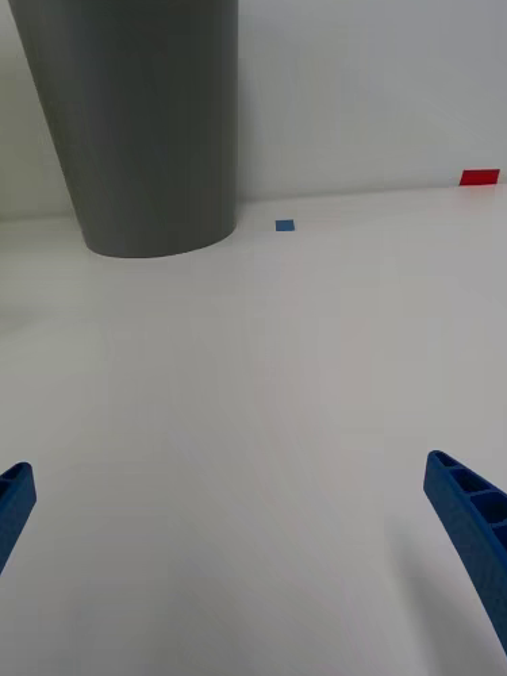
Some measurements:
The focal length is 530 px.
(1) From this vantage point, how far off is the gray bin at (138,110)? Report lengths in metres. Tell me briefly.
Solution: From the lens, the gray bin at (138,110) is about 0.413 m away.
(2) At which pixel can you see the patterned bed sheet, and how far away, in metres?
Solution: No patterned bed sheet in view, so I can't say.
